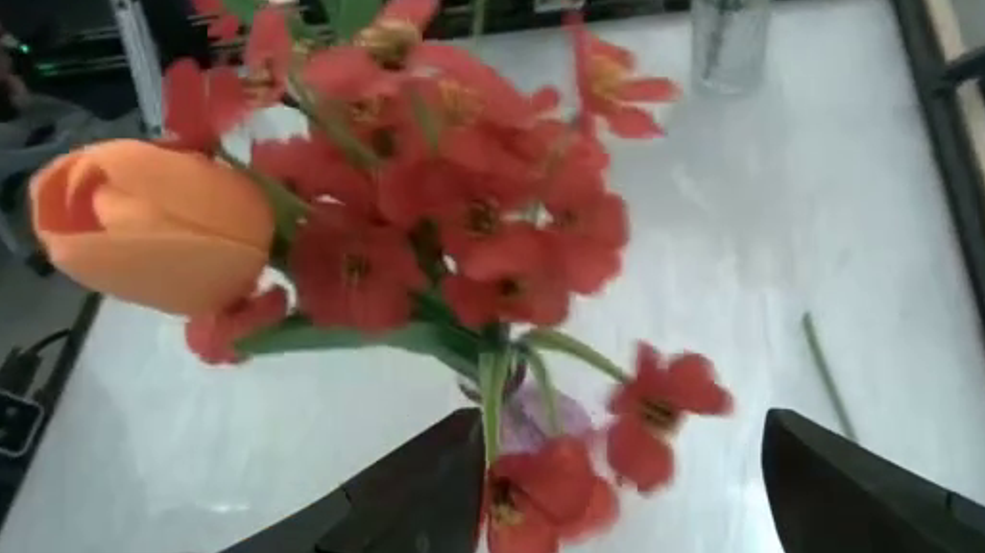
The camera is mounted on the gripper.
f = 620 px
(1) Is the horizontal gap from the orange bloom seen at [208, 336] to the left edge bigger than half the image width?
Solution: no
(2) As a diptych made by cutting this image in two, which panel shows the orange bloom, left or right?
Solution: left
